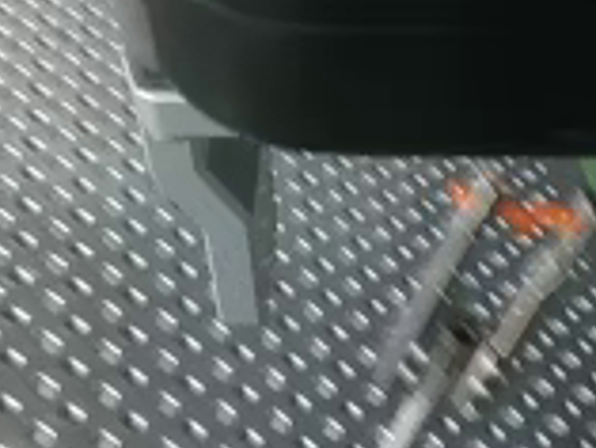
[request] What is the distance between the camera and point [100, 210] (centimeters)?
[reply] 46.3
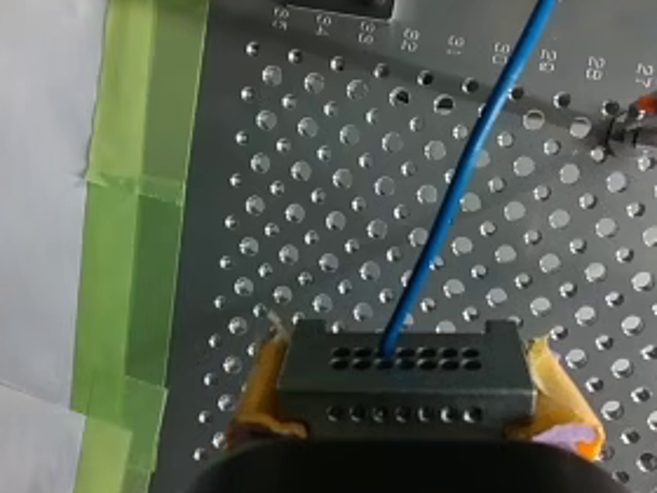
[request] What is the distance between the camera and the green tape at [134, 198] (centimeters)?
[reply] 35.5
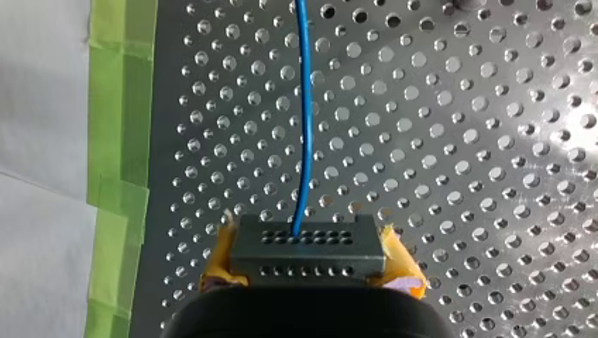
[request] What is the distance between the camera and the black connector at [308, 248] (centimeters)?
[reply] 11.6
